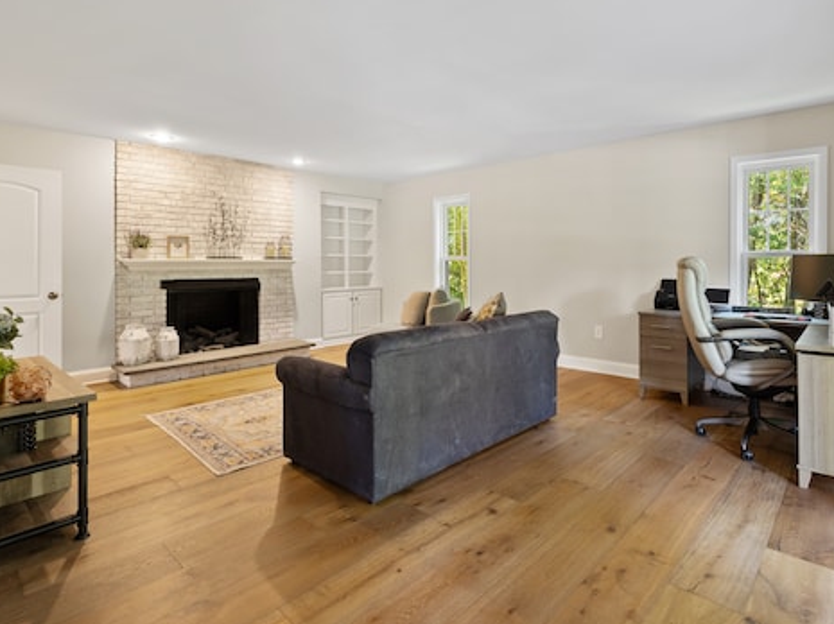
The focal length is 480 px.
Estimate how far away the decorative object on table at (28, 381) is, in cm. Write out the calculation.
Endpoints: (6, 383), (51, 383)
Physical size: about 18.8 cm
Size in the image = 51 - 6 = 45 px
Depth = focal length * physical size / size in the image = 480 * 18.8 / 45 = 200.5 cm
